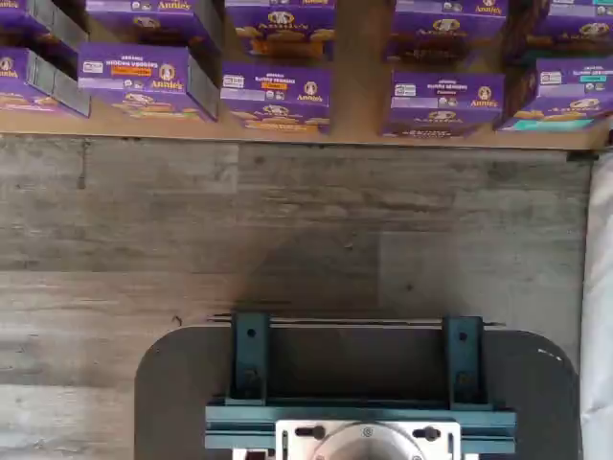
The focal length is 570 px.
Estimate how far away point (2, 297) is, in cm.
102.1
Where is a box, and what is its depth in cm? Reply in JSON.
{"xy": [151, 81], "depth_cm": 72.8}
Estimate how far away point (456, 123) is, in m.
0.802
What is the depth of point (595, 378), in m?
0.967
